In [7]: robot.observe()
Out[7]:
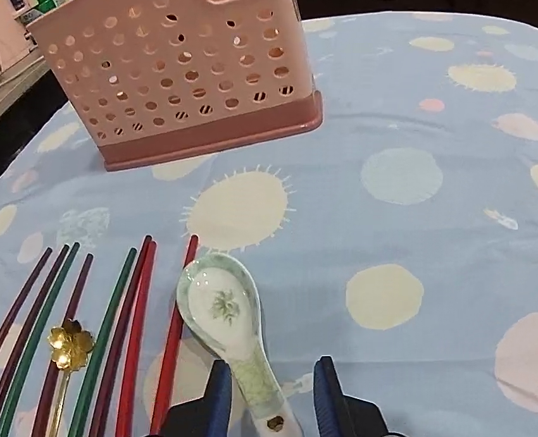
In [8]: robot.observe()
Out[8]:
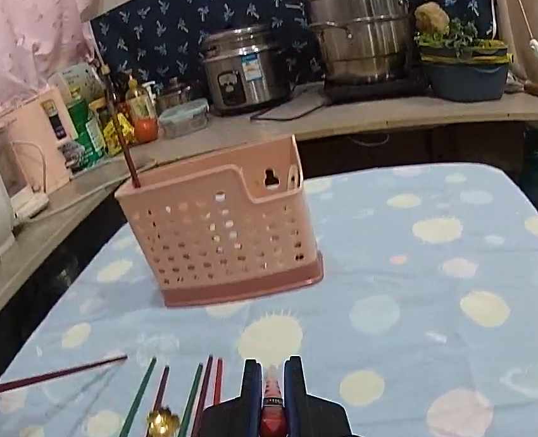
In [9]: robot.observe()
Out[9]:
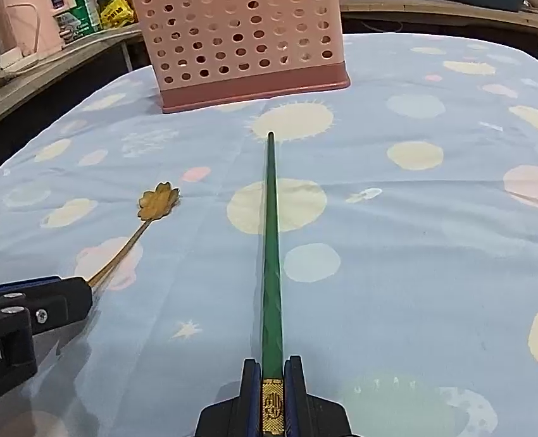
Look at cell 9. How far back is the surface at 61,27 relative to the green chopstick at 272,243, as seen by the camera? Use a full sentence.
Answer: Seen from the camera, the surface at 61,27 lies further off than the green chopstick at 272,243 by about 653 mm.
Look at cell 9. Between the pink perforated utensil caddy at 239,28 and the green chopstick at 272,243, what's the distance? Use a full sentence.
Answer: Between the pink perforated utensil caddy at 239,28 and the green chopstick at 272,243, the distance is 234 mm.
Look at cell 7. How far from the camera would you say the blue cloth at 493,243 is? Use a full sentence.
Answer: The estimated depth of the blue cloth at 493,243 from the camera is 170 mm.
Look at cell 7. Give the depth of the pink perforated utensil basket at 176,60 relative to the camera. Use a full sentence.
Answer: The pink perforated utensil basket at 176,60 lies at roughly 241 mm from the camera.
